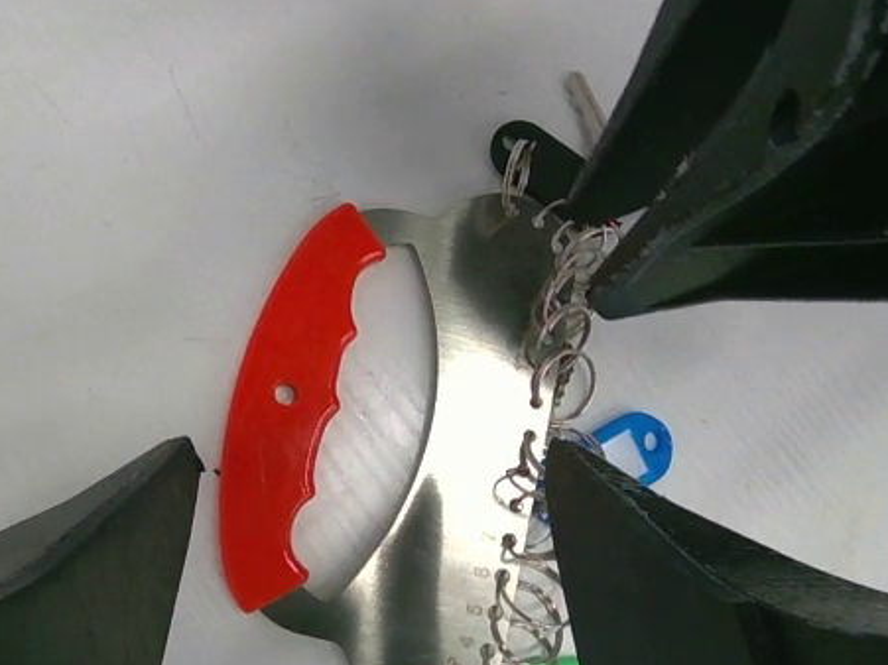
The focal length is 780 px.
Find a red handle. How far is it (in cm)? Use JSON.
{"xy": [286, 404], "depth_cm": 21.3}
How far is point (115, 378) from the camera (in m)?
0.21
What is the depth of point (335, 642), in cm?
20.5
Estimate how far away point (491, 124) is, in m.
0.24
